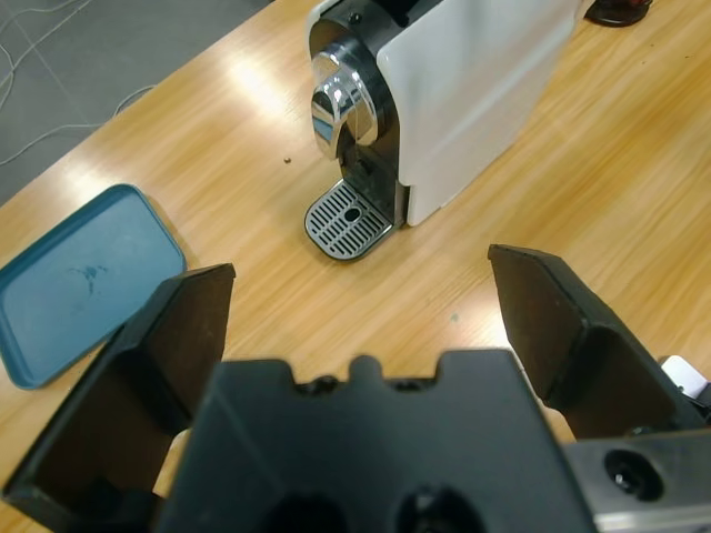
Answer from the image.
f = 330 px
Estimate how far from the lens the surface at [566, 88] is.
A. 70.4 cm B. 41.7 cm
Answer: B.
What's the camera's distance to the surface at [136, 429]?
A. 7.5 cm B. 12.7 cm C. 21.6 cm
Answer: A.
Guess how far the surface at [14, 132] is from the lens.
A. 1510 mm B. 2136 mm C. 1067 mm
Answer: A.
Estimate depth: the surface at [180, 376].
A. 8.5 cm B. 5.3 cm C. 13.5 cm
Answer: A.
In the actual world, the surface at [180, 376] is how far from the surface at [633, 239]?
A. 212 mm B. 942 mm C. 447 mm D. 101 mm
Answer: C.
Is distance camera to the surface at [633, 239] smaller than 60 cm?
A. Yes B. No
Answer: A.
